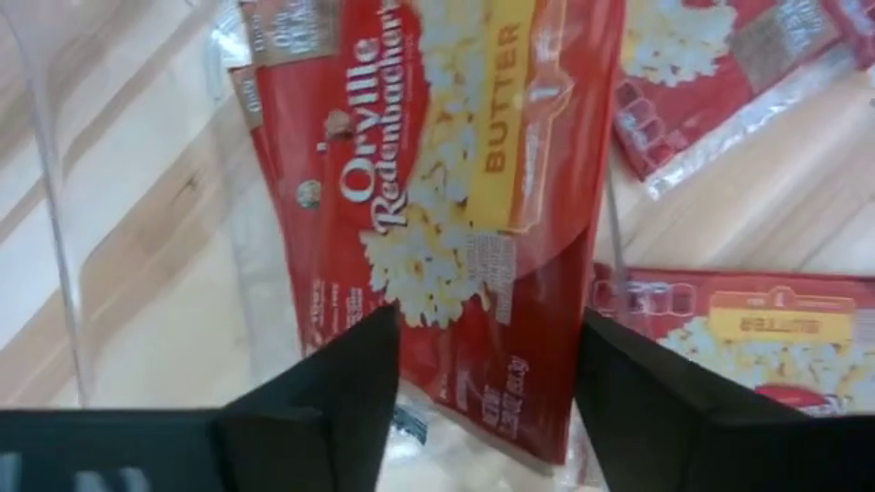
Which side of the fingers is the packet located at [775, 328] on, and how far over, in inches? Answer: Maybe 5.6 in right.
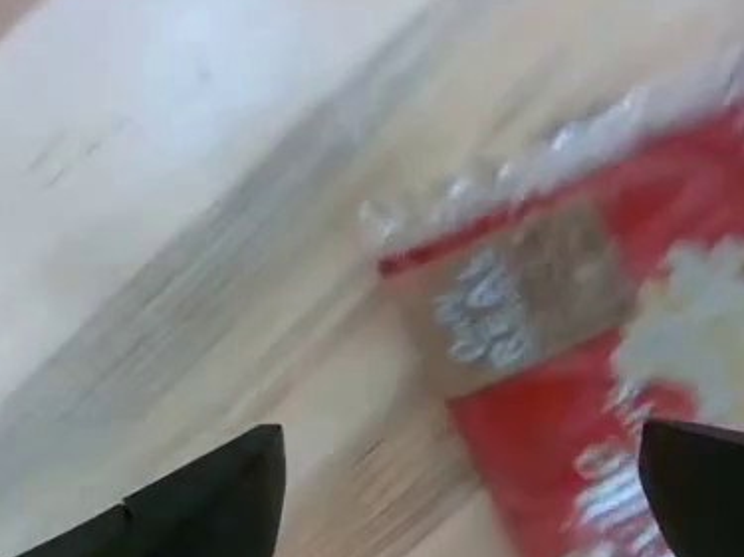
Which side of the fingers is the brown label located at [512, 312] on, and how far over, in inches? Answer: Maybe 0.4 in right.
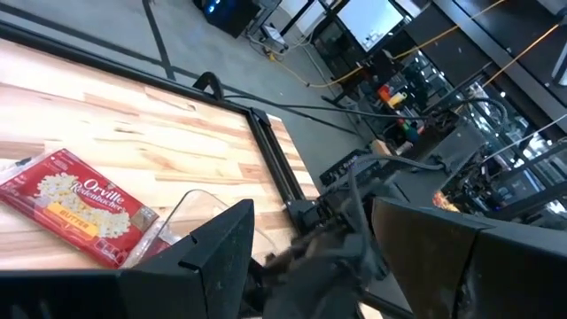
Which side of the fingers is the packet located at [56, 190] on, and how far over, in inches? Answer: Maybe 12.0 in left.
